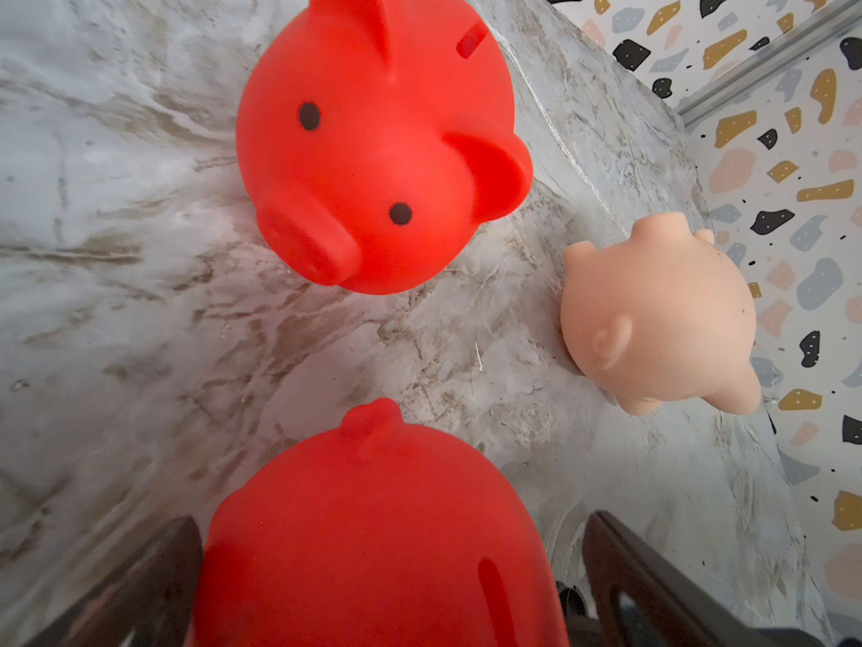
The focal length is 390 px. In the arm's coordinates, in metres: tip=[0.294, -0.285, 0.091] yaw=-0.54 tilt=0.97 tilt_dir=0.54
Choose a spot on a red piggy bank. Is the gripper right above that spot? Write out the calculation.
Red piggy bank: pixel (384, 157)
Going straight down, the gripper lands at: (395, 534)
Error right in the picture: about -0.010 m
Error up in the picture: about 0.094 m
Picture right, in the arm's axes = (cos(yaw), sin(yaw)) = (cos(-0.54), sin(-0.54)) = (0.858, -0.514)
Picture up, in the arm's axes = (-sin(yaw), cos(yaw)) = (0.514, 0.858)
Move = error right * picture right + error up * picture up = -0.010 * (0.858, -0.514) + 0.094 * (0.514, 0.858) = (0.040, 0.086) m
Goal = tip + move = (0.294, -0.285) + (0.040, 0.086) = (0.334, -0.199) m
Distance to move = sqrt(0.040^2 + 0.086^2) = 0.095 m
Lined up (within 0.02 m)? 0.095 >= 0.02, so no
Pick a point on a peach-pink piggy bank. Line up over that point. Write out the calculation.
Peach-pink piggy bank: pixel (657, 313)
Going straight down, the gripper lands at: (395, 534)
Error right in the picture: about 0.174 m
Error up in the picture: about 0.088 m
Picture right, in the arm's axes = (cos(yaw), sin(yaw)) = (cos(-0.54), sin(-0.54)) = (0.858, -0.514)
Picture up, in the arm's axes = (-sin(yaw), cos(yaw)) = (0.514, 0.858)
Move = error right * picture right + error up * picture up = 0.174 * (0.858, -0.514) + 0.088 * (0.514, 0.858) = (0.195, -0.014) m
Goal = tip + move = (0.294, -0.285) + (0.195, -0.014) = (0.489, -0.299) m
Distance to move = sqrt(0.195^2 + (-0.014)^2) = 0.196 m
Lined up before the move (within 0.02 m)? 0.196 >= 0.02, so no
